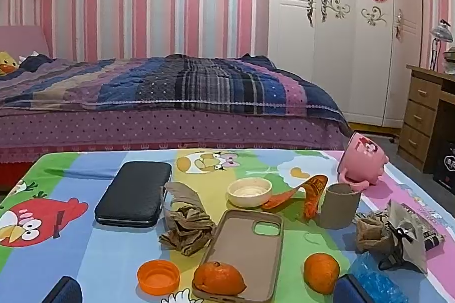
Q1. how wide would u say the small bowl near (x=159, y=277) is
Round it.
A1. 4 cm

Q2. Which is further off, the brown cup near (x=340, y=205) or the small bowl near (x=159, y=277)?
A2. the brown cup

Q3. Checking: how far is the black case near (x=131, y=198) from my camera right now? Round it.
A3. 39 cm

